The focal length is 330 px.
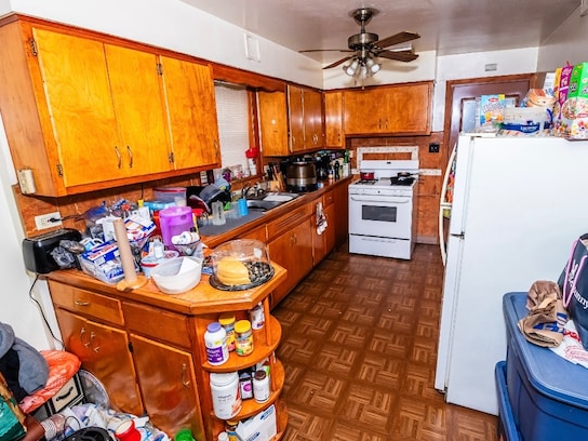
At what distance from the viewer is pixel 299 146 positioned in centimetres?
369

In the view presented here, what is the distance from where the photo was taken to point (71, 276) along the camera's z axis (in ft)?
5.53

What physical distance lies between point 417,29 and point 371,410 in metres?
3.06

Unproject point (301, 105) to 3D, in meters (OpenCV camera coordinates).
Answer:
(0.09, -1.28, 3.66)

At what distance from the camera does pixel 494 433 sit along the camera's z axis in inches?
65.5

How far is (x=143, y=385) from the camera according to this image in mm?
1692

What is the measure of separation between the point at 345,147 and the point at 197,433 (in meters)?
3.65

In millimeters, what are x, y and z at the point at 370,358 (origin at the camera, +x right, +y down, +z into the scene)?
(537, 962, 2277)

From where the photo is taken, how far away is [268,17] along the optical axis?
2.54 metres

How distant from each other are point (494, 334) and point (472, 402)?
1.48 ft

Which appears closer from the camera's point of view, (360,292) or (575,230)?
(575,230)

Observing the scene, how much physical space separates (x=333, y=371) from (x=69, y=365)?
1500mm

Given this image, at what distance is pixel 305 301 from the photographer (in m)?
3.10

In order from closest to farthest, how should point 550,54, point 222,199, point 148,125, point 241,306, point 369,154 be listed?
point 241,306, point 148,125, point 222,199, point 550,54, point 369,154

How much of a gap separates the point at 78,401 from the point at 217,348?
110 cm

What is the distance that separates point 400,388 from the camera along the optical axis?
6.56 ft

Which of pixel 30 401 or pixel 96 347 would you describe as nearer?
pixel 30 401

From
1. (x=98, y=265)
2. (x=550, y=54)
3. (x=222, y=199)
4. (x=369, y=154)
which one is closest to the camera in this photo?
(x=98, y=265)

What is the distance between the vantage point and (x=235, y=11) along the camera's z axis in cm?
240

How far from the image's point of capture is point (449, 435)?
167cm

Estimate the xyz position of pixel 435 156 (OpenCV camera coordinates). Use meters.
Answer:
(1.84, -0.83, 4.18)

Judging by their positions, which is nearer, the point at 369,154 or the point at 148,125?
the point at 148,125

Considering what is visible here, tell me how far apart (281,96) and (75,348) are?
2.70 meters
